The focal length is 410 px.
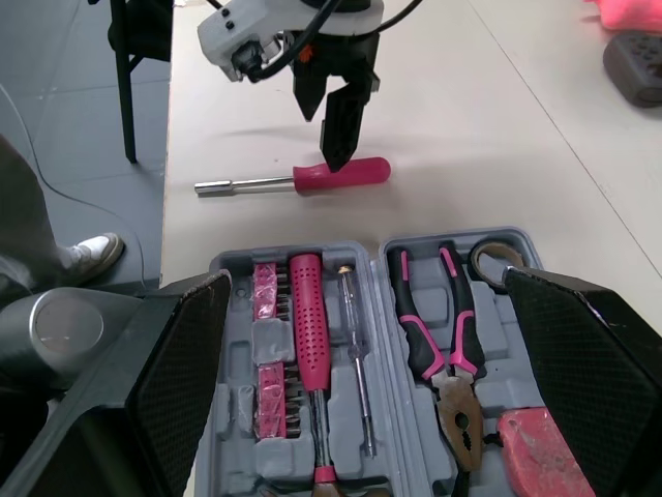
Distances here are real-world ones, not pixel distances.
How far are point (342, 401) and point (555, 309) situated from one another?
0.652 feet

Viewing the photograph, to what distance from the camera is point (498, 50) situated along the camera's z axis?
47.7 cm

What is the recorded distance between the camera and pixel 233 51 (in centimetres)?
25.0

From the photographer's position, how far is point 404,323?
0.921 ft

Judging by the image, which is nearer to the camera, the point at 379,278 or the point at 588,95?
the point at 379,278

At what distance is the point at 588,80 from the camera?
17.55 inches

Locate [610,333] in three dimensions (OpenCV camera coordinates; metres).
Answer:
(0.045, 0.014, 0.064)

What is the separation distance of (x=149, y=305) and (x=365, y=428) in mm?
208

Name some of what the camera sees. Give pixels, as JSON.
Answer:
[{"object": "slim clear-handled tester", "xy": [357, 343]}]

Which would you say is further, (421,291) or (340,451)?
(421,291)

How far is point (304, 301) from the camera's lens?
289mm

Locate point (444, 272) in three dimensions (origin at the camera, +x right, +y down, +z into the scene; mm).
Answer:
(85, 18, 306)

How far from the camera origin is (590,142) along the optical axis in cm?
39.4

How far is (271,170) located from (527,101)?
280 mm

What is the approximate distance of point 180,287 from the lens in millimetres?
80

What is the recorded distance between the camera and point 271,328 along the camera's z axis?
0.914 feet

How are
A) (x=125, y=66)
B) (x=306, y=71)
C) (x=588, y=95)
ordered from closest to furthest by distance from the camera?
1. (x=306, y=71)
2. (x=588, y=95)
3. (x=125, y=66)

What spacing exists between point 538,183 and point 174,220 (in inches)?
12.87
